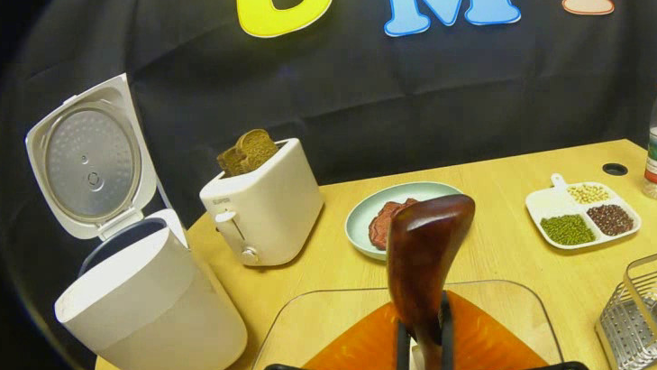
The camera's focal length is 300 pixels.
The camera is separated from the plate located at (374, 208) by 51.1 centimeters.
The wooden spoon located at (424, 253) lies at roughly 8.6 centimeters from the camera.
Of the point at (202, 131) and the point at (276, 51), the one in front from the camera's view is the point at (276, 51).
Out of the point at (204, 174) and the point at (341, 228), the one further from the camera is the point at (204, 174).
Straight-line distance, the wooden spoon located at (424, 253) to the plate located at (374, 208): 42.9 centimeters.
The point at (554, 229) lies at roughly 29.6 centimeters from the camera.
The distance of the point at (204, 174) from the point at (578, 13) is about 122.9 centimeters.
